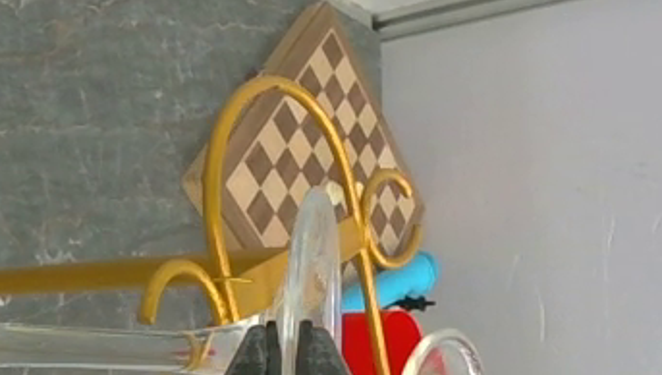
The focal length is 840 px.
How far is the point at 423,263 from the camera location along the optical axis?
2.951 ft

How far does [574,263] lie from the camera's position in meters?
0.90

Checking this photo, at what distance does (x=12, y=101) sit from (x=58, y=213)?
0.08m

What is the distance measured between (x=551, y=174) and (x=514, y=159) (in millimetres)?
46

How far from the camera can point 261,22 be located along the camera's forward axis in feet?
2.65

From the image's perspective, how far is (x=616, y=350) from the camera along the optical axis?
871 mm

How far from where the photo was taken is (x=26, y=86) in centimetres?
56.5

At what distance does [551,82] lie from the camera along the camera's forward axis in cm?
94.2

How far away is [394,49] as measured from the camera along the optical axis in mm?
1049

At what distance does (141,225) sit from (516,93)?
49.6cm

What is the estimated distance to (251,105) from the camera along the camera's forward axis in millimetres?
741

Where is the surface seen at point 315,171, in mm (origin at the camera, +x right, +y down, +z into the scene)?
(-16, -15, 815)

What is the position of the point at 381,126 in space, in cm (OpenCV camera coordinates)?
(5.4, -6.6, 93.8)

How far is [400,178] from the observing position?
0.91 metres

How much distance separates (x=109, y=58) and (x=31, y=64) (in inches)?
2.90

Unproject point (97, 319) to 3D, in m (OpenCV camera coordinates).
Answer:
(-0.170, 0.096, 0.596)

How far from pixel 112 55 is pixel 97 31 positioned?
2.1cm

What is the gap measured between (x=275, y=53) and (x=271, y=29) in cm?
2.9
